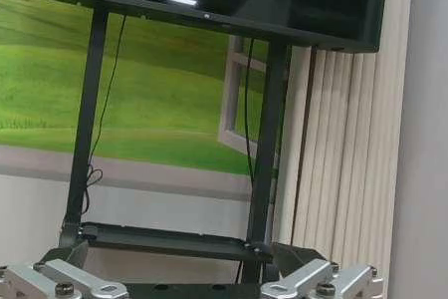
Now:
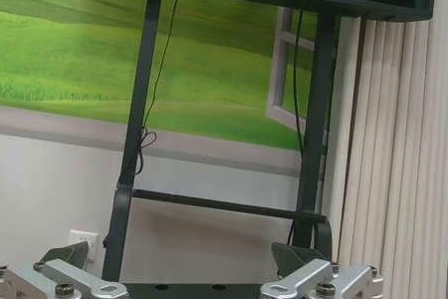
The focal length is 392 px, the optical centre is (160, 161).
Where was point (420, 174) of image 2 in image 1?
[365, 201]
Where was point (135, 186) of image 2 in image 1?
[84, 221]
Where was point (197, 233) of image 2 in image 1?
[149, 262]
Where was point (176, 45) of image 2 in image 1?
[124, 68]
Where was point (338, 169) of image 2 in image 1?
[288, 198]
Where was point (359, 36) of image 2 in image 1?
[310, 62]
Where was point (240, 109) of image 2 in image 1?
[191, 134]
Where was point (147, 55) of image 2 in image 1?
[92, 85]
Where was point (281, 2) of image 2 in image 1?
[231, 31]
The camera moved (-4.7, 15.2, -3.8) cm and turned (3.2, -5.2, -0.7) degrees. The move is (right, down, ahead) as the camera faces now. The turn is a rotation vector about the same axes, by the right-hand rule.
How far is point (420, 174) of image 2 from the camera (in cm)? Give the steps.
Match in image 1: (365, 201)
Lens distortion: small
Corrected for the turn = (365, 201) rotated by (-3.2, 5.2, 0.7) degrees = (414, 229)
Disparity in y = 229 - 174 = 55 px
Pixels from centre = 229 - 161 = 68 px
Depth = (focal length · move down - pixels from centre · move ahead) / disparity = (392 · 15.2 - 68 · (-3.8)) / 55 = (5958.4 - (-258.4)) / 55 = 6216.8 / 55 = 113.0 cm
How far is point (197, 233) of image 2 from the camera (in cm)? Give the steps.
Match in image 1: (149, 262)
Lens distortion: small
Corrected for the turn = (149, 262) rotated by (-3.2, 5.2, 0.7) degrees = (183, 286)
Disparity in y = 286 - 233 = 53 px
Pixels from centre = 286 - 161 = 125 px
Depth = (focal length · move down - pixels from centre · move ahead) / disparity = (392 · 15.2 - 125 · (-3.8)) / 53 = (5958.4 - (-475)) / 53 = 6433.4 / 53 = 121.4 cm
